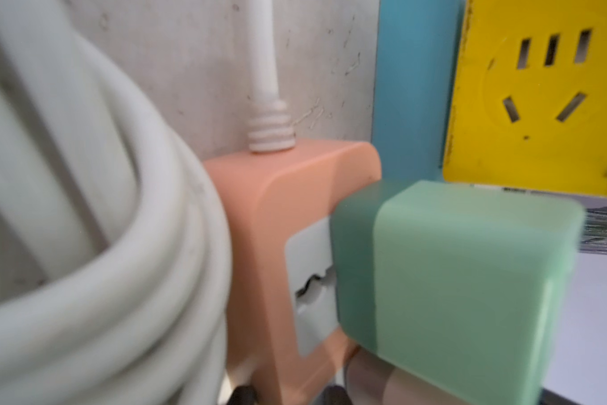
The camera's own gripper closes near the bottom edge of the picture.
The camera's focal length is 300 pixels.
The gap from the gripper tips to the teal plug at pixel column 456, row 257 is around 67 millimetres.
